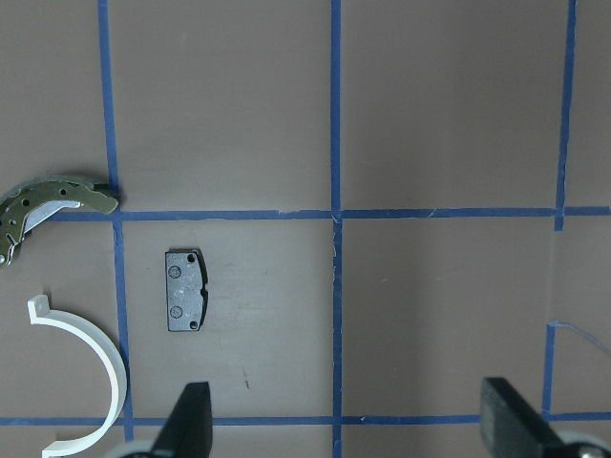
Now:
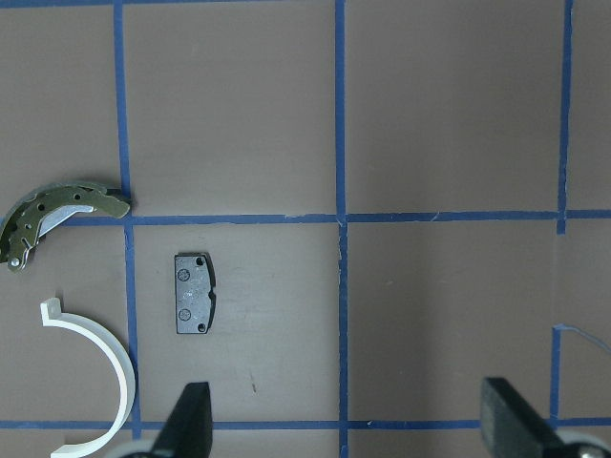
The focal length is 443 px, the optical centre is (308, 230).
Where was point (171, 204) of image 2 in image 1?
[161, 199]
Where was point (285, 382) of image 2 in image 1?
[279, 378]
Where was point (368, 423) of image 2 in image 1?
[361, 418]
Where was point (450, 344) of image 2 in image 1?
[444, 341]
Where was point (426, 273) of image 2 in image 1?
[421, 270]
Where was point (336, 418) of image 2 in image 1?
[329, 414]
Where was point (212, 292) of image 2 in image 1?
[204, 289]
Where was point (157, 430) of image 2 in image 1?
[153, 429]
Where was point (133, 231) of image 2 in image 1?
[122, 227]
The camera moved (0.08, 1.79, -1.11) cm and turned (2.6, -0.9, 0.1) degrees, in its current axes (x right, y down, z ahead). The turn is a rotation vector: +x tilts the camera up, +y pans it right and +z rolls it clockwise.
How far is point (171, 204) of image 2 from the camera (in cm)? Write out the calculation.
Match in image 1: (161, 199)
Lens distortion: small
Corrected for the turn = (161, 199) rotated by (-2.6, 0.9, -0.1) degrees = (169, 220)
Disparity in y = 220 - 204 = 16 px
Pixels from centre = 220 - 230 = -10 px
Depth = (focal length × move down - pixels from centre × move ahead) / disparity = (443 × 1.79 - (-10) × (-1.11)) / 16 = (792.97 - 11.1) / 16 = 781.87 / 16 = 48.9 cm
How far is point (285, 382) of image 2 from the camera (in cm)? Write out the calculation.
Match in image 1: (279, 378)
Lens distortion: small
Corrected for the turn = (279, 378) rotated by (-2.6, 0.9, -0.1) degrees = (286, 401)
Disparity in y = 401 - 382 = 19 px
Pixels from centre = 401 - 230 = 171 px
Depth = (focal length × move down - pixels from centre × move ahead) / disparity = (443 × 1.79 - 171 × (-1.11)) / 19 = (792.97 - (-189.81)) / 19 = 982.78 / 19 = 51.7 cm
